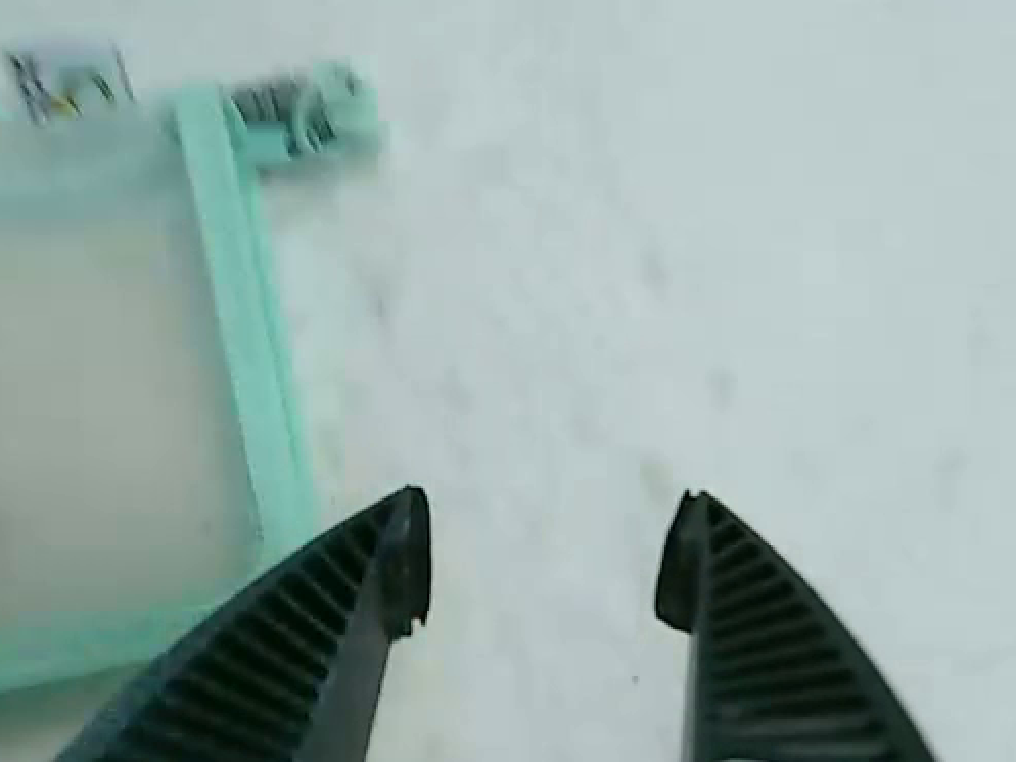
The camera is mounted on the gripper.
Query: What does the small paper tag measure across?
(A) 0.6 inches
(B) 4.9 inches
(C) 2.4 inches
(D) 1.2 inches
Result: (D)
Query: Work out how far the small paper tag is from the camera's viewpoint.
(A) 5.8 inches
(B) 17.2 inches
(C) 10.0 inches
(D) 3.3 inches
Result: (C)
